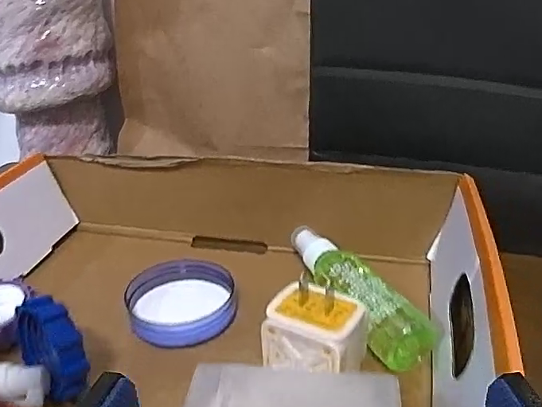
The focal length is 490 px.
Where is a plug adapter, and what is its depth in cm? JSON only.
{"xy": [317, 330], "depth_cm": 20.2}
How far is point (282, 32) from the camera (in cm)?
36.7
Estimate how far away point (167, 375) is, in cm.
24.2
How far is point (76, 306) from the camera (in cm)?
28.9
